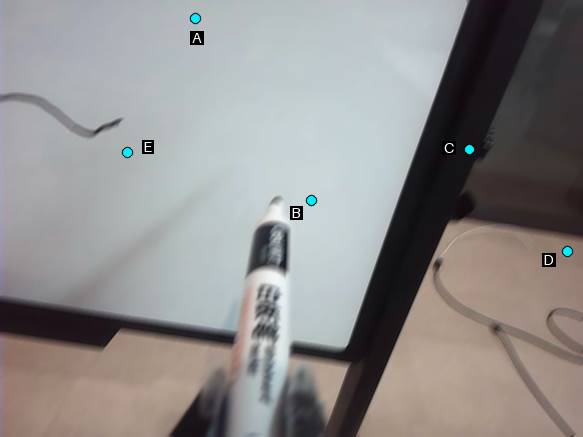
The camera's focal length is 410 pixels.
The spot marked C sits 0.28 m from the camera.
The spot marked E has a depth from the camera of 0.32 m.
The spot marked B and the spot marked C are 0.12 m apart.
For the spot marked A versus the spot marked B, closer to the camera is the spot marked A.
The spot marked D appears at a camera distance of 2.13 m.
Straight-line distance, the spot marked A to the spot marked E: 0.11 m.
